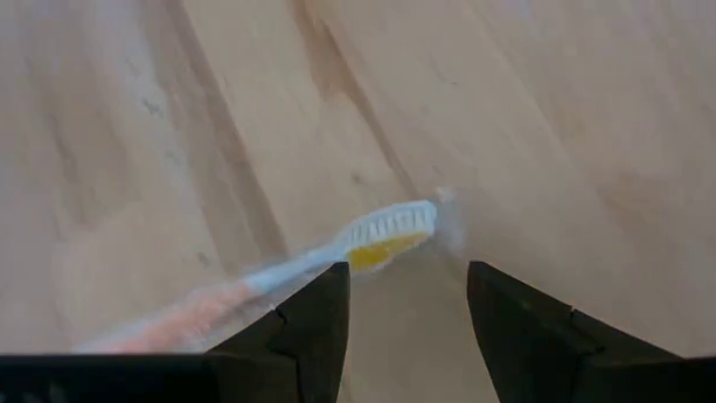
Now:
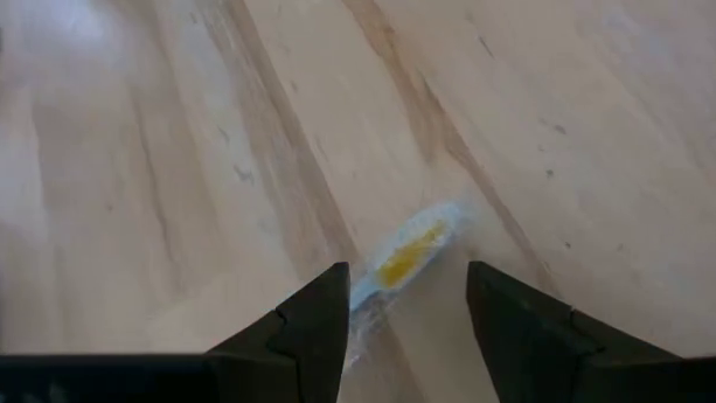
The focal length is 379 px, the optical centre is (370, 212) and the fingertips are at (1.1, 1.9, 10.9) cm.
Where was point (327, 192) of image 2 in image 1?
[233, 127]
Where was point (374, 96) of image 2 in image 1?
[278, 36]
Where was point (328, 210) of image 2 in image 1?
[234, 145]
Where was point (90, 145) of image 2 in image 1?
out of view
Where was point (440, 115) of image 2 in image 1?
[338, 57]
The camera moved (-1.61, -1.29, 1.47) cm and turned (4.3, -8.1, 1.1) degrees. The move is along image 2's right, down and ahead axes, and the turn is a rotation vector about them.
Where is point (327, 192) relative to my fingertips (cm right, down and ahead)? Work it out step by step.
In image 1: (233, 127)
Lens distortion: small
With the camera's turn undone = (233, 127) rotated by (-4.3, 8.1, -1.1) degrees = (291, 161)
Disparity in x = 291 - 327 = -36 px
Pixels from centre = 291 - 370 = -79 px
Depth = (focal length * move right - pixels from centre * move ahead) / disparity = (379 * (-1.61) - (-79) * 1.47) / (-36) = (-610.19 - (-116.13)) / (-36) = -494.06 / (-36) = 13.7 cm
Right of the camera = (x - centre x) * depth / focal length = (327 - 370) * 13.7 / 379 = -1.6 cm
Down from the camera = (y - centre y) * depth / focal length = (192 - 212) * 13.7 / 379 = -0.7 cm
Offset = (right, down, depth) - fingertips = (-1.6, -0.7, 13.7) - (1.1, 1.9, 10.9) = (-2.7, -2.6, 2.8) cm
If I closed now, would that point be between the fingertips? no
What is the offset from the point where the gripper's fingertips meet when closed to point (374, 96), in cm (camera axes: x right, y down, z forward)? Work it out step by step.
In image 1: (278, 36)
Lens distortion: small
With the camera's turn undone = (278, 36) rotated by (-4.3, 8.1, -1.1) degrees = (332, 74)
Disparity in x = 332 - 374 = -42 px
Pixels from centre = 332 - 370 = -38 px
Depth = (focal length * move right - pixels from centre * move ahead) / disparity = (379 * (-1.61) - (-38) * 1.47) / (-42) = (-610.19 - (-55.86)) / (-42) = -554.33 / (-42) = 13.2 cm
Right of the camera = (x - centre x) * depth / focal length = (374 - 370) * 13.2 / 379 = 0.1 cm
Down from the camera = (y - centre y) * depth / focal length = (96 - 212) * 13.2 / 379 = -4.0 cm
Offset = (right, down, depth) - fingertips = (0.1, -4.0, 13.2) - (1.1, 1.9, 10.9) = (-1.0, -5.9, 2.3) cm
If I closed now, would that point be between the fingertips? no
